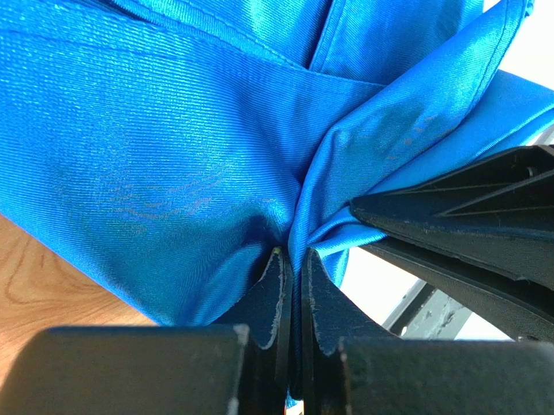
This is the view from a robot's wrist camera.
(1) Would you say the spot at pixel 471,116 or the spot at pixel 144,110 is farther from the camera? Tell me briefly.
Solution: Probably the spot at pixel 471,116.
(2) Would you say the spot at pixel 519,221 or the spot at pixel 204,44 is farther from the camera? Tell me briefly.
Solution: Probably the spot at pixel 519,221.
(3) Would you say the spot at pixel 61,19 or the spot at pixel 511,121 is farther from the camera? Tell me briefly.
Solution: Probably the spot at pixel 511,121.
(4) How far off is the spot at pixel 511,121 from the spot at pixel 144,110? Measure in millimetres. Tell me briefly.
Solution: Close to 154 mm.
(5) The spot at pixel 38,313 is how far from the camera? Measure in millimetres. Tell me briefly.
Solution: That's 101 mm.
